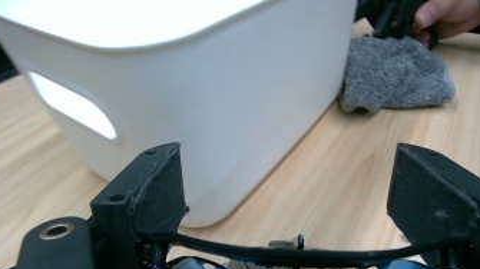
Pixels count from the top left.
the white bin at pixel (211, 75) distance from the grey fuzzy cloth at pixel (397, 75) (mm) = 239
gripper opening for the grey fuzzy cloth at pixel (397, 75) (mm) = 78
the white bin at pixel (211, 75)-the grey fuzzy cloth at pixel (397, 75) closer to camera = white bin
